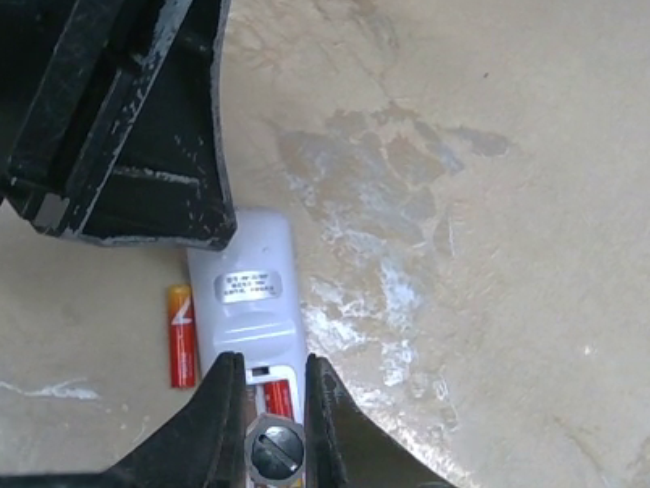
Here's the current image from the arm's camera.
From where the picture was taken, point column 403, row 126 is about 0.314 m away.
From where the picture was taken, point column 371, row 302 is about 0.289 m away.
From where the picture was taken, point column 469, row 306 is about 0.299 m away.
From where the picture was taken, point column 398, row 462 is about 0.083 m away.
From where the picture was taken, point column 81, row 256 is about 0.266 m away.
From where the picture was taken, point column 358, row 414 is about 0.104 m away.
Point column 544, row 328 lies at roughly 0.305 m from the camera.
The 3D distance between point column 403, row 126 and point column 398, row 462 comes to 0.248 m.
